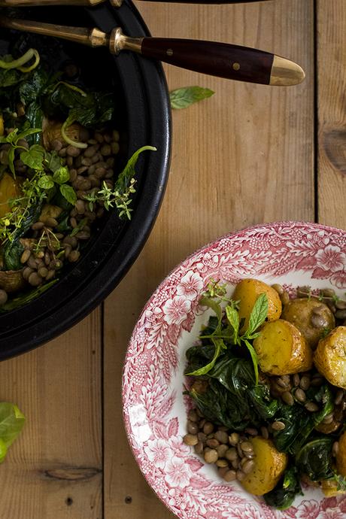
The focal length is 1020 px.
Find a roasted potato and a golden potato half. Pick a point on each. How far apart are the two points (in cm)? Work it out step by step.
Roasted potato: at (282, 349), depth ≈ 65.8 cm
Golden potato half: at (265, 467), depth ≈ 67.7 cm
Difference in the image plane ≈ 8.0 cm
Depth difference = 67.7 − 65.8 = 1.9 cm
Total distance = √(difference in the image plane² + depth difference²) = √(8.0² + 1.9²) = 8.2 cm
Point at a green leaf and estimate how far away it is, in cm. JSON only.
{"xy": [130, 170], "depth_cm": 63.6}
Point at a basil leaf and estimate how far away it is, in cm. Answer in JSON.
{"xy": [188, 96], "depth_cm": 74.2}
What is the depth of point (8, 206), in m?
0.669
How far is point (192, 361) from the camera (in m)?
0.696
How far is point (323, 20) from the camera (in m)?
0.748
